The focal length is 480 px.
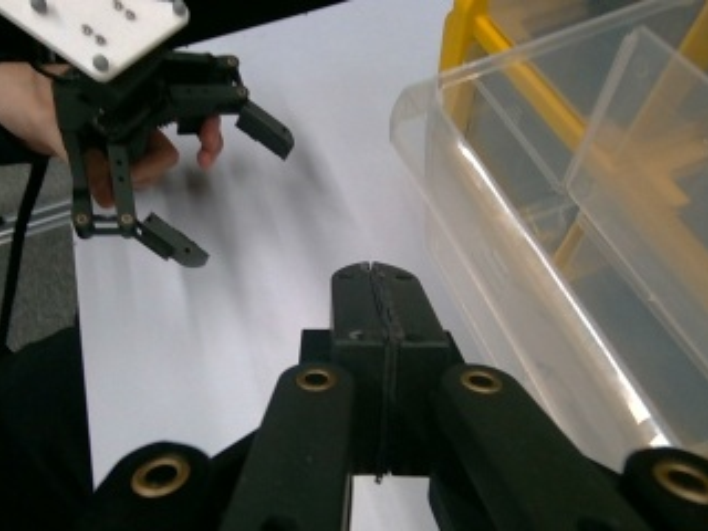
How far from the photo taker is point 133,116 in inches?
10.40

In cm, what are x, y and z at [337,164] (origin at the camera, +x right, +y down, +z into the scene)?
(-1.4, -8.0, 38.3)

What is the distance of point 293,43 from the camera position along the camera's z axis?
466 millimetres

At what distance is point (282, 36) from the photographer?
47.3cm

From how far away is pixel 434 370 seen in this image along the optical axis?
7.7 cm

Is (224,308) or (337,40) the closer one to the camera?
(224,308)

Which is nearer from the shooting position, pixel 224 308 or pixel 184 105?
pixel 184 105

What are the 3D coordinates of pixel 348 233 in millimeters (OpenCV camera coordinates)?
(-5, -23, 350)

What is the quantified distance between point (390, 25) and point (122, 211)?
335 mm

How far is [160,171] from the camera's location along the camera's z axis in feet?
1.091

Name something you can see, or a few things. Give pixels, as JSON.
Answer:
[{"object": "clear plastic drawer", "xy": [605, 222]}]

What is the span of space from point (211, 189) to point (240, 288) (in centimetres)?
9.7

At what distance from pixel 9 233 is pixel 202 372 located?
1.219m

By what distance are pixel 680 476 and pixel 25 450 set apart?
0.407 m

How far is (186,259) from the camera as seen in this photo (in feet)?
0.873

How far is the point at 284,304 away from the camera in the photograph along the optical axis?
324mm

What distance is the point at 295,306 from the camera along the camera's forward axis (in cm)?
32.3

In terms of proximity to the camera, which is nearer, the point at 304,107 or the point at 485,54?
the point at 485,54
